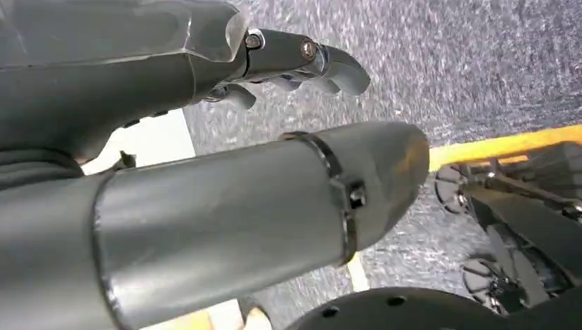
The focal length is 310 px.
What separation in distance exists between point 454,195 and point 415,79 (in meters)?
0.203

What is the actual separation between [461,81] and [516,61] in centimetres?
7.2

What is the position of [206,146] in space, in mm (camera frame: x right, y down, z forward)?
(-260, -57, 938)

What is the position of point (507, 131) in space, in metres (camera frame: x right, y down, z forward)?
(0.320, -0.050, 0.455)

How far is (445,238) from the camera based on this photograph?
555 mm

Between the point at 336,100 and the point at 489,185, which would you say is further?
the point at 336,100

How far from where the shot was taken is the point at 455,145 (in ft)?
1.653

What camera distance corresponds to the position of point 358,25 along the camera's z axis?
22.48 inches

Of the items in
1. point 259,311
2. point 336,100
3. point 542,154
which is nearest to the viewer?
point 542,154

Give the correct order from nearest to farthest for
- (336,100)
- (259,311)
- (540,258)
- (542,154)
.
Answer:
(540,258) → (542,154) → (336,100) → (259,311)

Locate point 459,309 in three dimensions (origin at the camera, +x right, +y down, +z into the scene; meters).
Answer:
(0.066, 0.057, 0.120)

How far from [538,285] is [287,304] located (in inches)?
29.33

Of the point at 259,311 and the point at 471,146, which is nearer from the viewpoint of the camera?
the point at 471,146

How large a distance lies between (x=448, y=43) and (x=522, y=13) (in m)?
0.094

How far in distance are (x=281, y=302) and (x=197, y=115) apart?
0.611 meters

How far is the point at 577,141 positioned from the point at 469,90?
0.488 ft

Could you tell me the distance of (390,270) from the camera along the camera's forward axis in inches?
25.15

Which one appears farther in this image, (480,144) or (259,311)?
(259,311)

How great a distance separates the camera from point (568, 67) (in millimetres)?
401

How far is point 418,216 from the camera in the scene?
0.577 meters

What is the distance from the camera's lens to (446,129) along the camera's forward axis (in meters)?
0.508

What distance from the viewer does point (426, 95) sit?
20.39 inches

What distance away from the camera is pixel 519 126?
0.444 meters
